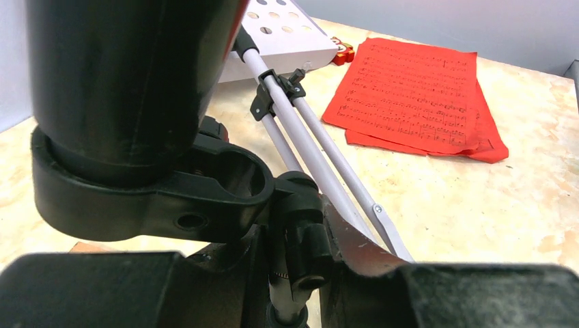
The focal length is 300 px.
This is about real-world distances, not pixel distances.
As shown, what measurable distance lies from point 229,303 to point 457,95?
51.2 centimetres

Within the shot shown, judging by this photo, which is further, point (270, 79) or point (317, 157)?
point (270, 79)

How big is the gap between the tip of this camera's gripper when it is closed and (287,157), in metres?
0.15

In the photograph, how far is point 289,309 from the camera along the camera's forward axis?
0.11 m

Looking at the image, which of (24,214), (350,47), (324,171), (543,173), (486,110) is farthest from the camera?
(350,47)

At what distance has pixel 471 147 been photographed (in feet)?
1.24

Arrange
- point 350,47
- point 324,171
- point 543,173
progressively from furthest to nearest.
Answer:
point 350,47 > point 543,173 > point 324,171

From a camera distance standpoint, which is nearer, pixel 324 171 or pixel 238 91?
pixel 324 171

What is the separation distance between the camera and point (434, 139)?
0.40 metres

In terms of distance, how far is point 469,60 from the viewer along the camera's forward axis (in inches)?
21.00

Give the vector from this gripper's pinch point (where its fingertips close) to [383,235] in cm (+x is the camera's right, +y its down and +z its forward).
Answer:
(7.5, 4.1, 9.9)

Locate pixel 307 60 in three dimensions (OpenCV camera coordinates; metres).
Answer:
(0.022, -0.170, 0.484)

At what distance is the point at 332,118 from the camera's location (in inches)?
16.78

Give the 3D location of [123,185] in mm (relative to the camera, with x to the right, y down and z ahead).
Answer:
(-40, 5, 69)

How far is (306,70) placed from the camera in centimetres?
49.8

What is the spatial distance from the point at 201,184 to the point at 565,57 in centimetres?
74.3

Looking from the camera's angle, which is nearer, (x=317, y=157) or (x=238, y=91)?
(x=317, y=157)

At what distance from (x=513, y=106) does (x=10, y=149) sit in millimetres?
721

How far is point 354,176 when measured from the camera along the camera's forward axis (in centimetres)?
27.1

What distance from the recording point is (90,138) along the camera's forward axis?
0.06 metres

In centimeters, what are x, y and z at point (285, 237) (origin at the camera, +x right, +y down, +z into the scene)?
(-0.3, 2.4, 9.5)

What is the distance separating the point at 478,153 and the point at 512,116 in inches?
4.93

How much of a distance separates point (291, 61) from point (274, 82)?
0.609 ft

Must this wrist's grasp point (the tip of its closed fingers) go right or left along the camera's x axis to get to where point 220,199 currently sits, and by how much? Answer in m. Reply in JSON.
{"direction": "left", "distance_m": 0.020}

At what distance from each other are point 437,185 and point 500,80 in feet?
0.96

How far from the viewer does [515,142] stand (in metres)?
0.40

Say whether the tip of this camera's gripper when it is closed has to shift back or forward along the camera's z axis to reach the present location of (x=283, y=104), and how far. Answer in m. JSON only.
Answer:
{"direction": "forward", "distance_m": 0.134}
